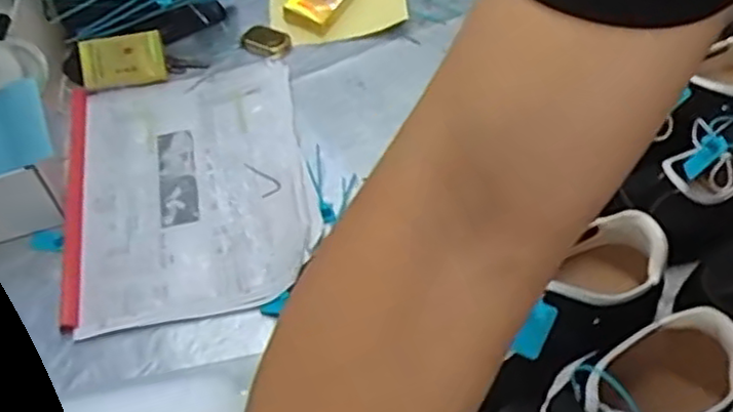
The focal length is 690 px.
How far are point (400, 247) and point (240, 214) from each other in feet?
1.384

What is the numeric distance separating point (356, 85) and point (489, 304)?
540mm

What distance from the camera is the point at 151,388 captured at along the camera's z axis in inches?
20.58

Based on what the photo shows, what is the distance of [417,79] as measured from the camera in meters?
0.774

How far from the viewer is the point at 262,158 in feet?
2.290

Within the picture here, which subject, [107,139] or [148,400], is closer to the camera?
[148,400]

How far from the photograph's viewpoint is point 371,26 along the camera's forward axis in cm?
84.0

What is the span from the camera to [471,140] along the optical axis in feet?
0.783

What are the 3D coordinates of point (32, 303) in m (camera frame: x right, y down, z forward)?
(-0.293, 0.086, 0.608)

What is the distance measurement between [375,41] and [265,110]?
0.169 metres

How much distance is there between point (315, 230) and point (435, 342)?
14.54 inches

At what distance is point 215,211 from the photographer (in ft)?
2.162

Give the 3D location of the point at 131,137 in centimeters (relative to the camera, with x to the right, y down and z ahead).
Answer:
(-25.0, -7.3, 73.9)

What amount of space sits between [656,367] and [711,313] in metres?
0.058

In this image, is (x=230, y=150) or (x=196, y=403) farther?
(x=230, y=150)

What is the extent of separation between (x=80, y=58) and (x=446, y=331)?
2.153 ft

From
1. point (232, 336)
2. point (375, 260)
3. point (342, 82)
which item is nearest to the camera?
point (375, 260)

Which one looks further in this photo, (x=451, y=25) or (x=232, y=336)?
(x=451, y=25)

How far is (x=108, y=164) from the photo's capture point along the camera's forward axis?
0.706 meters

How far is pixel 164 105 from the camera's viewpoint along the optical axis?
0.768 m

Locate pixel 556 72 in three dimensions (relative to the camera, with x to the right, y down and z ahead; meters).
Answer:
(0.060, -0.042, 0.219)

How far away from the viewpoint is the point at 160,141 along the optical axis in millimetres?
719

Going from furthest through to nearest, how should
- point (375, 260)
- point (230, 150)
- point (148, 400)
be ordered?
point (230, 150)
point (148, 400)
point (375, 260)
